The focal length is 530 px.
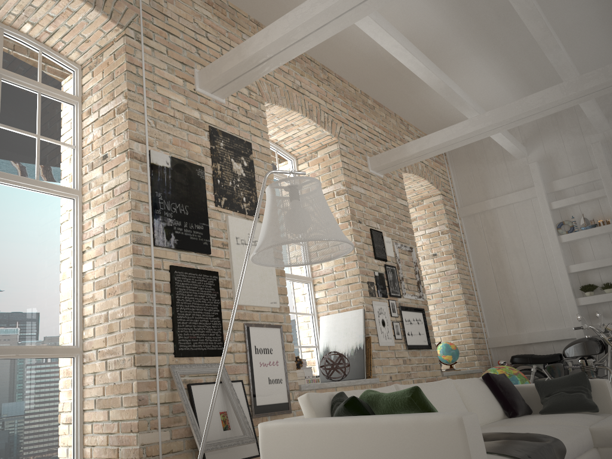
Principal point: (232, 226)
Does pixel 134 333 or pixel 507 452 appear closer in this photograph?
pixel 507 452

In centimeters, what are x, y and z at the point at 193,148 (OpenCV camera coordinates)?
(-34, -67, 458)

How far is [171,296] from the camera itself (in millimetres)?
3949

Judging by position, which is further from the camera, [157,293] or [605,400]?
[605,400]

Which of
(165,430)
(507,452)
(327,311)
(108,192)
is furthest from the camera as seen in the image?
(327,311)

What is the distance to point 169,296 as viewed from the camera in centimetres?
394

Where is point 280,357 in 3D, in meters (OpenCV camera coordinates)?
(0.42, 1.14, 4.68)

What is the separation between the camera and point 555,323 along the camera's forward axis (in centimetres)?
811

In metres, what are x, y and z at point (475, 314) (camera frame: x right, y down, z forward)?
(3.91, 1.41, 8.58)

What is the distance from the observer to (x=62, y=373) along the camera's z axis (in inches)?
154

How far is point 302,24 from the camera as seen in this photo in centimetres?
412

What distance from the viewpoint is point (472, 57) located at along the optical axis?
705 cm

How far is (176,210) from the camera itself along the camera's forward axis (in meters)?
4.20

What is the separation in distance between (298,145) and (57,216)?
3.55 m

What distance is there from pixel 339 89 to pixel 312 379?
391cm

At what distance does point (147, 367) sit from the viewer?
3644 millimetres

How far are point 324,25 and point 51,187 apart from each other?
2.50 metres

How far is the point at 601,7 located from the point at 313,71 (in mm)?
3427

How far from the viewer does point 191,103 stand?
473cm

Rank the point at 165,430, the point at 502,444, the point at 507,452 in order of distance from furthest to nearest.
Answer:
the point at 165,430, the point at 502,444, the point at 507,452

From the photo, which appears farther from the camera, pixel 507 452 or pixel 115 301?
pixel 115 301

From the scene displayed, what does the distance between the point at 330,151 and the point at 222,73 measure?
97.2 inches

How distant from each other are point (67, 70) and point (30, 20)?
1.77 ft
